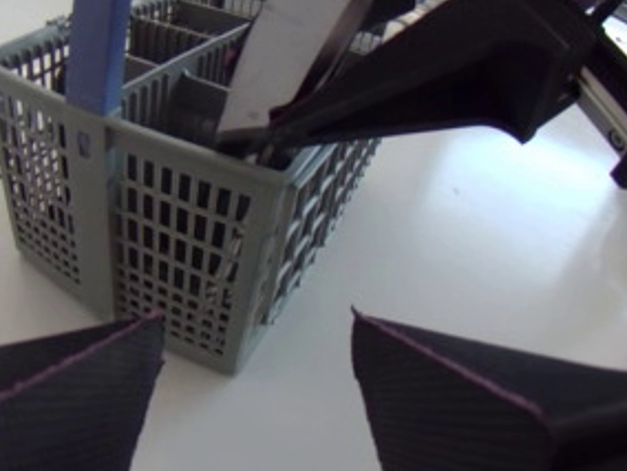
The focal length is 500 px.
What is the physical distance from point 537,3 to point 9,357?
0.462ft

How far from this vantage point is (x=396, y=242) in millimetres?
334

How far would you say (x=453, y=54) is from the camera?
11.8 centimetres

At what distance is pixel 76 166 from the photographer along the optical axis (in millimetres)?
171

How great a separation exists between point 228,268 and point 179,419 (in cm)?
7.7

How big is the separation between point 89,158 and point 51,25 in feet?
0.307

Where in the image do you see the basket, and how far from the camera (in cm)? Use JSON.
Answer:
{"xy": [168, 220], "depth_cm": 18.2}

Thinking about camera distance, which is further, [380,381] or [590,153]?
[590,153]

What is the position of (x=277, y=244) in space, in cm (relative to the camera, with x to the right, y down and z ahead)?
(-1.3, 0.3, 18.1)

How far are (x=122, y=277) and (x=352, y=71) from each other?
138mm

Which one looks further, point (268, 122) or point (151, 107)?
point (151, 107)

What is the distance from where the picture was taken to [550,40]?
110mm

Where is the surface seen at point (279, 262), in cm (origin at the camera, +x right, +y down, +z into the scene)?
(-1.3, 1.0, 19.2)

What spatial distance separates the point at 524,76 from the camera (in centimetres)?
12.6

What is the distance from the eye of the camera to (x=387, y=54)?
125 mm

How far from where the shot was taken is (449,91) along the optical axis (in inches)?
5.57

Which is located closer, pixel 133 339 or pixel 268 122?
pixel 133 339

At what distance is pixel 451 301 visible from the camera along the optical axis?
0.990ft
